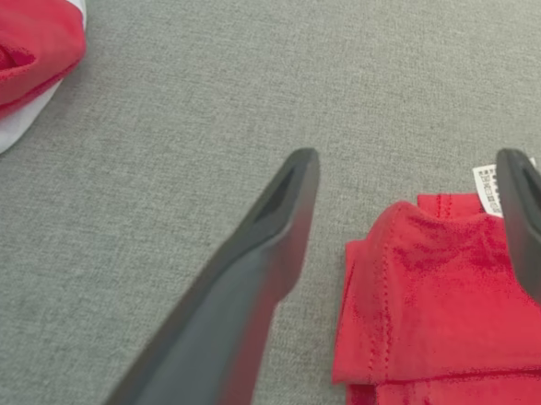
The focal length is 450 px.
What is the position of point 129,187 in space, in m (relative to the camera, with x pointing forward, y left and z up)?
(0.212, 0.058, 0.008)

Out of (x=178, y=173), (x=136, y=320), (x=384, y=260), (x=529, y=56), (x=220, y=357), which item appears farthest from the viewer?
(x=529, y=56)

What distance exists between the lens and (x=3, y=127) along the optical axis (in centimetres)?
21.6

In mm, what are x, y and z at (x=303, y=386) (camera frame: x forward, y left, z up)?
(169, -12, -64)

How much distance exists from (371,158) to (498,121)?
0.081 metres

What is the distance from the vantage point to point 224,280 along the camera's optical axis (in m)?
0.076

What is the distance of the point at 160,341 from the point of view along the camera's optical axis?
7.0 centimetres

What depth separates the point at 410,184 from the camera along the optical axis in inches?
8.11

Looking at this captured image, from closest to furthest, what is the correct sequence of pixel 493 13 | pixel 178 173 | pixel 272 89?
pixel 178 173 → pixel 272 89 → pixel 493 13

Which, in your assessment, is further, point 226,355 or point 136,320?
point 136,320

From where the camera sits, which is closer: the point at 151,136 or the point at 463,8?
the point at 151,136

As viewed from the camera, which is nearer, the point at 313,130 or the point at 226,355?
the point at 226,355

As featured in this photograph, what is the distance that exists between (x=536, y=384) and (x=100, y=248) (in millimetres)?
169

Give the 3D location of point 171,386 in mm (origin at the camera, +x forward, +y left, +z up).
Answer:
(65, 12, -23)

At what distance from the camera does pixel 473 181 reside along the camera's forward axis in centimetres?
20.6

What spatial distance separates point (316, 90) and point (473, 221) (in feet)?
0.406

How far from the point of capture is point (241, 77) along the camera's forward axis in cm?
24.6

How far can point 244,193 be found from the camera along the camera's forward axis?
20.7 cm

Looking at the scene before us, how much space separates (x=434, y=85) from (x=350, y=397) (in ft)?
0.560

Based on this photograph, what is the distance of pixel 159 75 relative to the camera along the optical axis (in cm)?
24.8

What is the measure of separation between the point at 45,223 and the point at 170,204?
0.151 ft

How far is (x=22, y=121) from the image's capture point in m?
0.224

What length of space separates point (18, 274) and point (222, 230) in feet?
0.238
